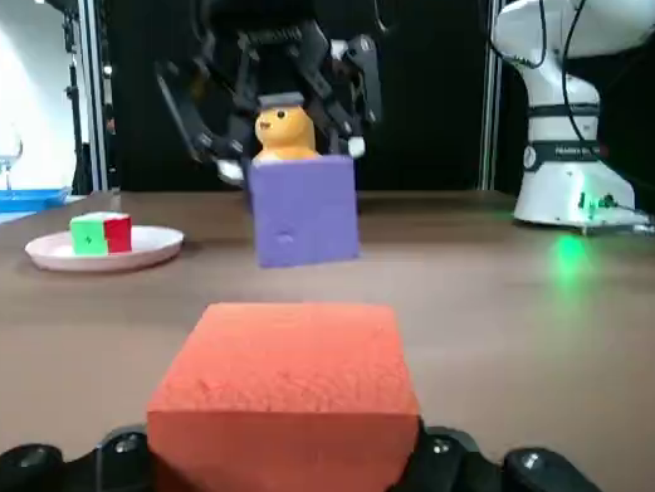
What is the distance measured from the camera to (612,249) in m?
0.672

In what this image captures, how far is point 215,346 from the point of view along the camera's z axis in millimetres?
124

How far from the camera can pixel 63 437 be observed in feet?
0.803

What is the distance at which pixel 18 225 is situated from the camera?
85.0cm

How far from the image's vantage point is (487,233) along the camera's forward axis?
0.790 m

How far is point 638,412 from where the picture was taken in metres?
0.269

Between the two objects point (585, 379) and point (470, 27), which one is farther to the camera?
point (470, 27)

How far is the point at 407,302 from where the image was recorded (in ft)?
1.491

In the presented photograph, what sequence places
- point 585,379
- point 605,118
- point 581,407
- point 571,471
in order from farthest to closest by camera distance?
point 605,118 → point 585,379 → point 581,407 → point 571,471

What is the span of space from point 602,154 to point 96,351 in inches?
32.19

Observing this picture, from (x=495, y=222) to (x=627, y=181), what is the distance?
0.229 meters

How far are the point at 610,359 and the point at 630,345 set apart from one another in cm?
3.7

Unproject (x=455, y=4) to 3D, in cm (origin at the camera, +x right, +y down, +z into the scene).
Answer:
(37.1, -69.9, 139.3)

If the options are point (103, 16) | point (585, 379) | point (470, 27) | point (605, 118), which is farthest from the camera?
point (470, 27)

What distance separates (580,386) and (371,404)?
249mm

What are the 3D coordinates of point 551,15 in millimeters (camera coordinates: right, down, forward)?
(363, -373, 779)

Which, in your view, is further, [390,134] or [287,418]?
[390,134]

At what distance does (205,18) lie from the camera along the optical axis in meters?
0.433

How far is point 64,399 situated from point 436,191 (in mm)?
1306

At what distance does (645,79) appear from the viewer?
0.829m

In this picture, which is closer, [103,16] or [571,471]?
[571,471]

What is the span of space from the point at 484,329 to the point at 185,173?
1209mm

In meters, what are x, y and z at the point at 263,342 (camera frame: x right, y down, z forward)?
(-0.017, 0.025, 0.126)
